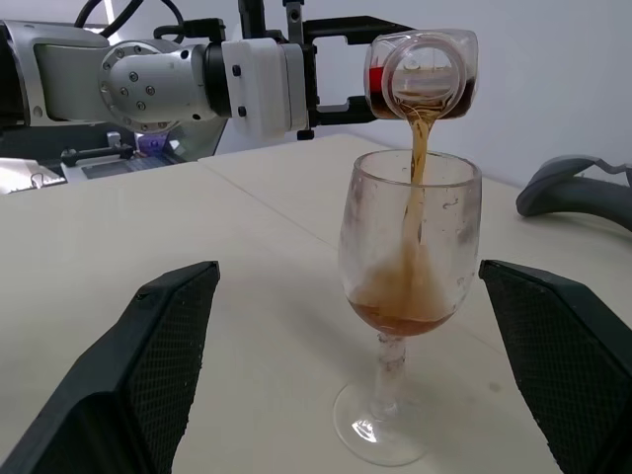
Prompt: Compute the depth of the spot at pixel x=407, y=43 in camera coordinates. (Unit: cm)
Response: approx. 18.7 centimetres

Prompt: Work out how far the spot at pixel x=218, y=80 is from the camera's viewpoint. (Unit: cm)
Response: approx. 24.1 centimetres

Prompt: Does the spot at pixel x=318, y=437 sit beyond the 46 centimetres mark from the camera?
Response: no

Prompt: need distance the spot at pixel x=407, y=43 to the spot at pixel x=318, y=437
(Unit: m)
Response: approx. 0.240 metres

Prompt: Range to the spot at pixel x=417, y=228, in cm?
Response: approx. 17.2 centimetres

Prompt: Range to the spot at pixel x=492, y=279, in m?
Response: approx. 0.100 metres

